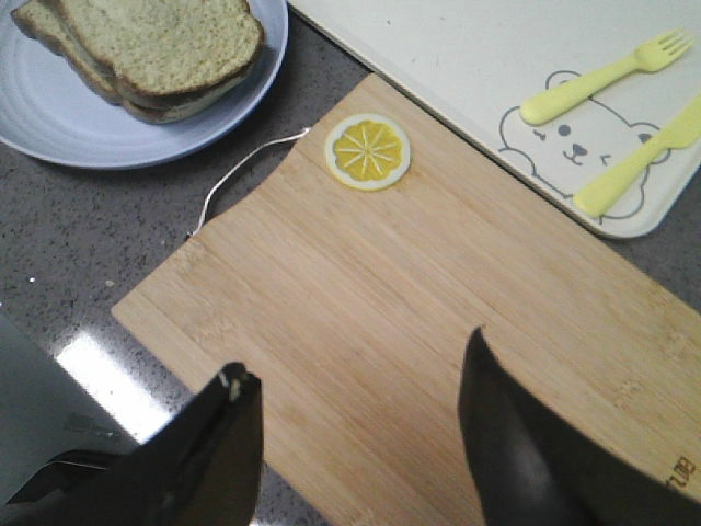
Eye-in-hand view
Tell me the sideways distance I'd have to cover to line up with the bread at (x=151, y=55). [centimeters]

left by 12.5 cm

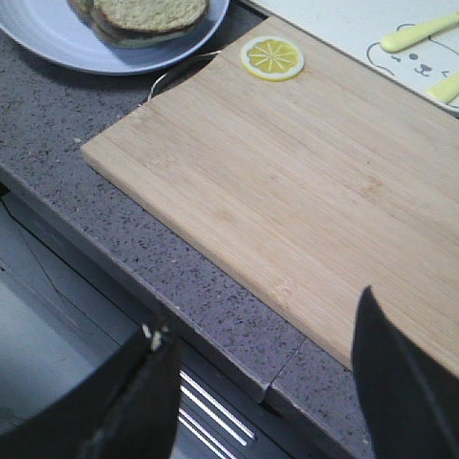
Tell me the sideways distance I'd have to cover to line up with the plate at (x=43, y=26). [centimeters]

left by 20.4 cm

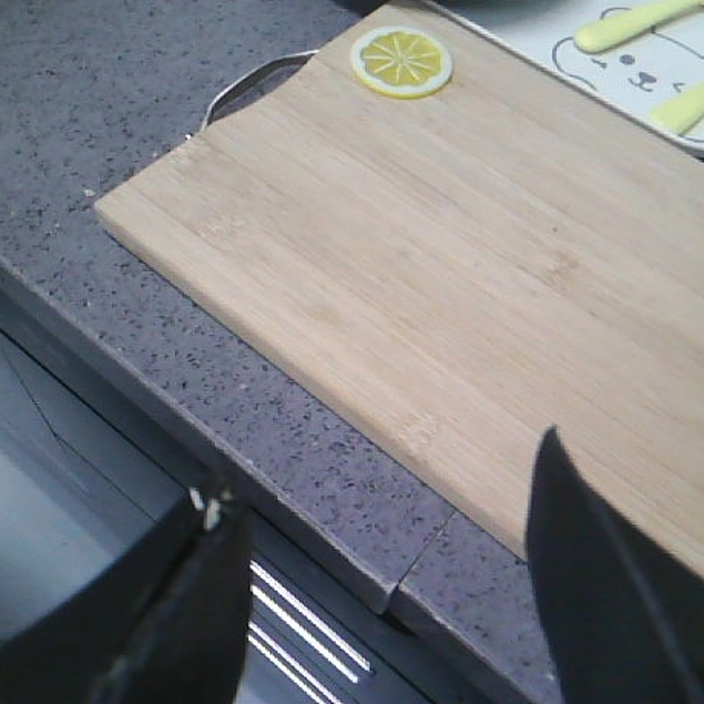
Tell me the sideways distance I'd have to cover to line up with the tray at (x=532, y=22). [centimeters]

right by 9.8 cm

